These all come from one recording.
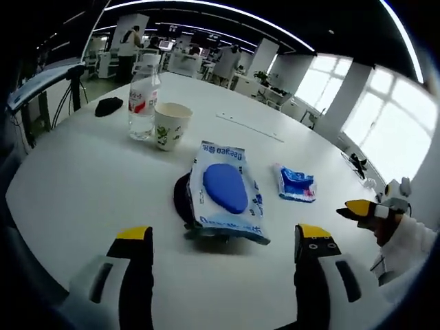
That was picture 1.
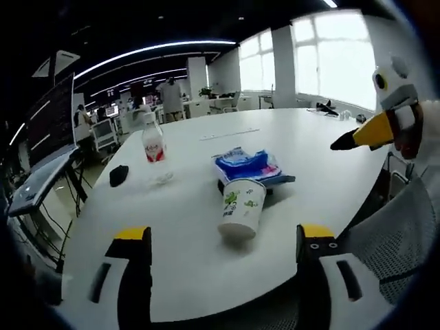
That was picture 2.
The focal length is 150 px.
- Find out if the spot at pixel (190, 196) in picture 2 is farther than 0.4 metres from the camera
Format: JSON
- {"estimate": false}
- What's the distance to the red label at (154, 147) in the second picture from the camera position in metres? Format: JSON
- {"estimate_m": 0.301}
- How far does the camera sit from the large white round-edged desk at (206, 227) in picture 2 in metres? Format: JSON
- {"estimate_m": 0.228}
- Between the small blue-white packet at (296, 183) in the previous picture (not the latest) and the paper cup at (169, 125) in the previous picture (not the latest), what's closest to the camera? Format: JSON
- {"estimate": "paper cup"}
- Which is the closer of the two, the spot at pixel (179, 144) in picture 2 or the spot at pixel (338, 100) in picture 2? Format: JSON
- {"estimate": "spot at pixel (179, 144) in picture 2"}
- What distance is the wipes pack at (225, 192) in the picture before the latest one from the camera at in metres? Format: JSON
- {"estimate_m": 0.218}
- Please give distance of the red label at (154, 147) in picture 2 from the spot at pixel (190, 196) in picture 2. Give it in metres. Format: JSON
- {"estimate_m": 0.136}
